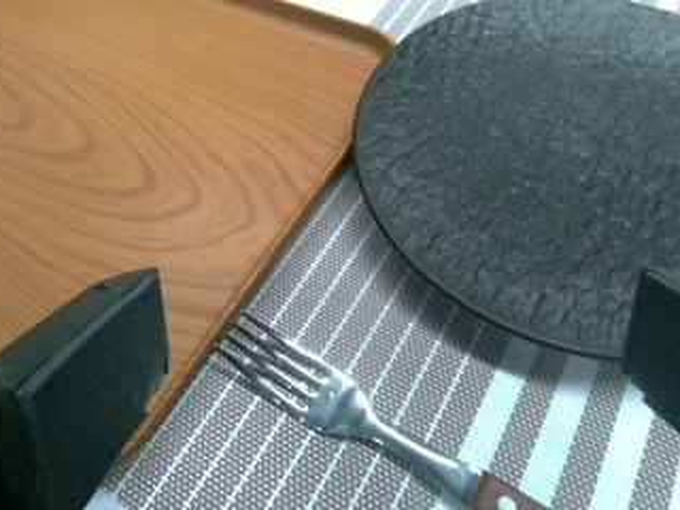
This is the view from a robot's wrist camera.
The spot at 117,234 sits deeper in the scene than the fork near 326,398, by 0.04 meters.
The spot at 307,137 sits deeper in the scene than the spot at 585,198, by 0.04 meters.
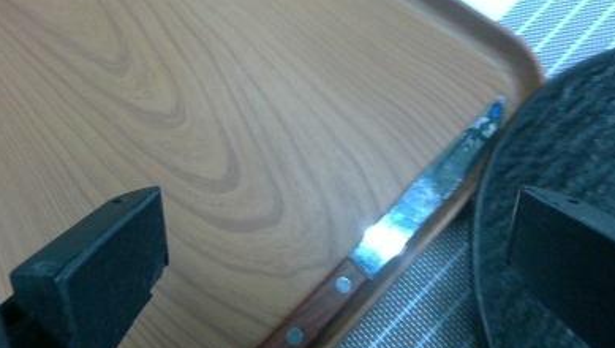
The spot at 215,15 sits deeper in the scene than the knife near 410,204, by 0.04 meters.
